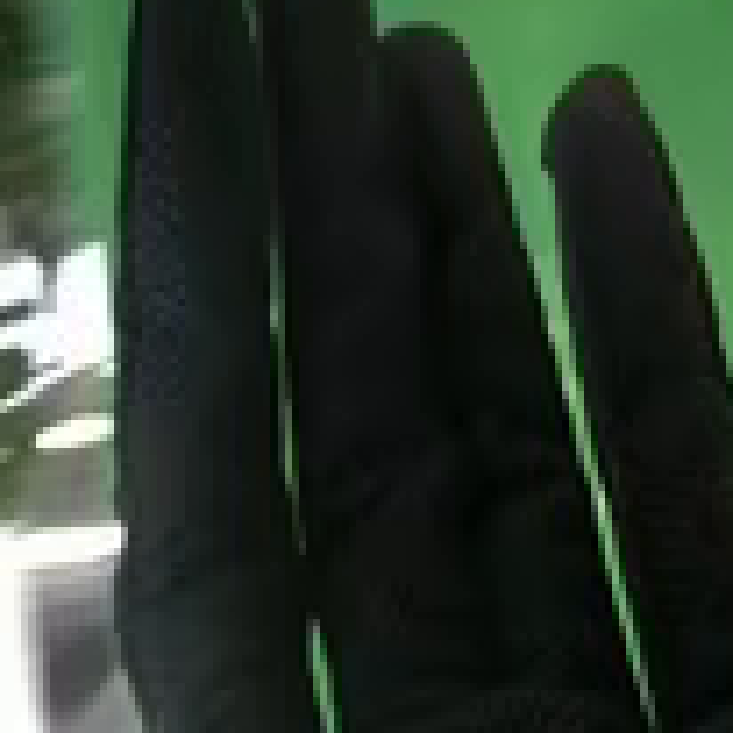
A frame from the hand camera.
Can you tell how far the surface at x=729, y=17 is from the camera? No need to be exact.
39 cm

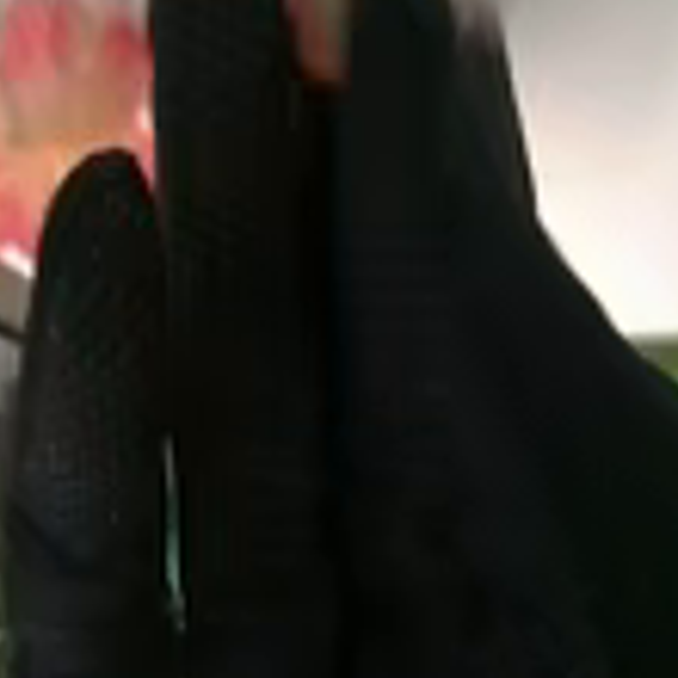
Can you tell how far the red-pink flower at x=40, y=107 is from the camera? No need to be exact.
13 cm

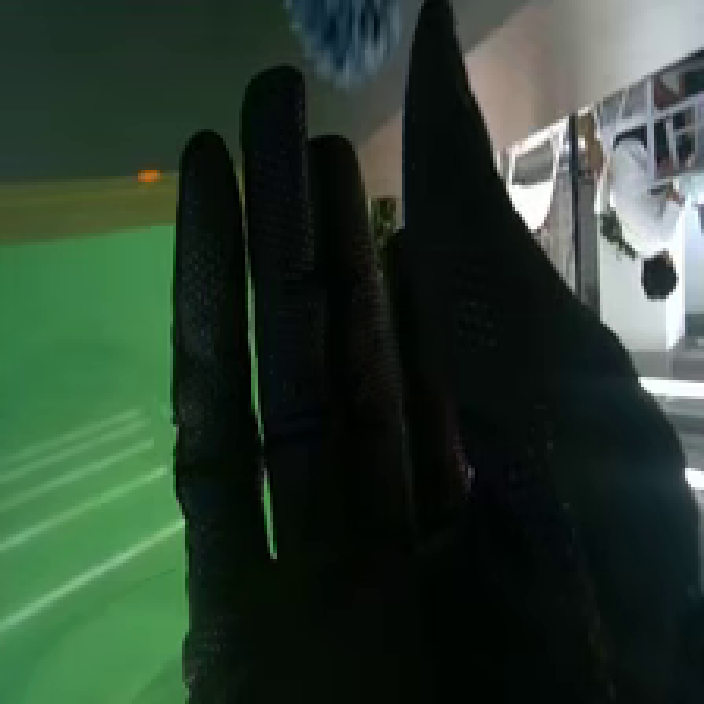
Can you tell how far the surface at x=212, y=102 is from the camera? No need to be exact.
18 cm

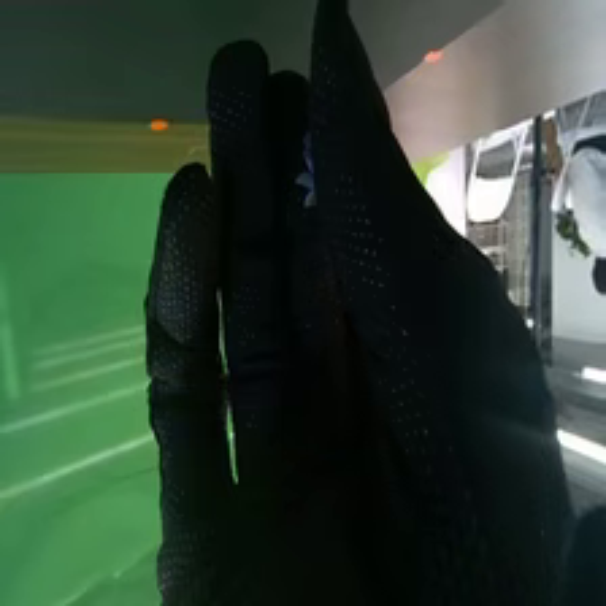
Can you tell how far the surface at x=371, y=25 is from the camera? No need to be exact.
17 cm

